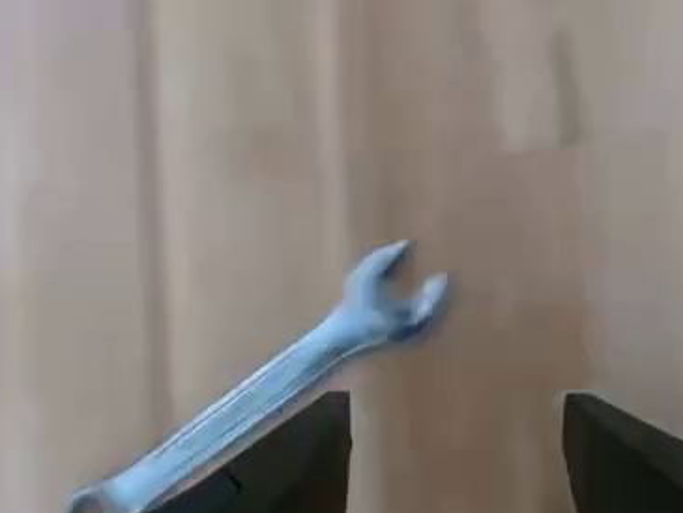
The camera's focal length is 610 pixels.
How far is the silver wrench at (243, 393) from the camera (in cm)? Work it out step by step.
Actual span ≈ 10.2 cm
Edge pixels: (65, 512), (396, 292)
Apparent span = √((396 - 65)² + (512 - 292)²) = 397 px
Distance = focal length × actual span / apparent span = 610 × 10.2 / 397 = 15.7 cm
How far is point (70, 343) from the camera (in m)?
0.156
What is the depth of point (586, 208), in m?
0.134
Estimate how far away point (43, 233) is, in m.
0.160
